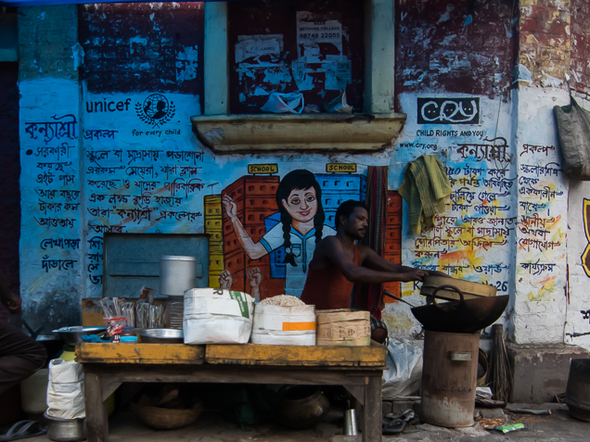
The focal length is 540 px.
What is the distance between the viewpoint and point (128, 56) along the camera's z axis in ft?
17.5

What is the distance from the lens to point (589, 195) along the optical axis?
5550 millimetres

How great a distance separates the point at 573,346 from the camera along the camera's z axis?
521 centimetres

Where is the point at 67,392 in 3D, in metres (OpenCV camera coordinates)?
(-1.55, 1.17, 3.64)

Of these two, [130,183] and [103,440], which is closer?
[103,440]

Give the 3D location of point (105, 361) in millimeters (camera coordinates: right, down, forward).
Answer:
(-1230, 913, 3464)

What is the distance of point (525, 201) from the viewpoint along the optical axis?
5.13 m

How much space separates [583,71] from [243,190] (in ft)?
12.1

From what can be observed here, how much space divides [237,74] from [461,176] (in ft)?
8.14

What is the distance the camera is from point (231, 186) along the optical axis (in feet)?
17.3

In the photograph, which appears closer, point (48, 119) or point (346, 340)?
point (346, 340)

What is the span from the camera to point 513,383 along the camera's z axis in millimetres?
4851

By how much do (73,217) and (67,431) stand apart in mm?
2226

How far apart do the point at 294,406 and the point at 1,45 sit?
4.57m

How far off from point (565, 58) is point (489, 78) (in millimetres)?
800

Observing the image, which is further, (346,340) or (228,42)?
(228,42)

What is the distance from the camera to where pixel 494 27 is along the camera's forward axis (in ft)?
17.2

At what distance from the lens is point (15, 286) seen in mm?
5318

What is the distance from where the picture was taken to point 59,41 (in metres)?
5.28

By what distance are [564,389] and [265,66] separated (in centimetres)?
422

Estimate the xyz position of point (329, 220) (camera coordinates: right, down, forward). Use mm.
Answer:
(337, -10, 5207)
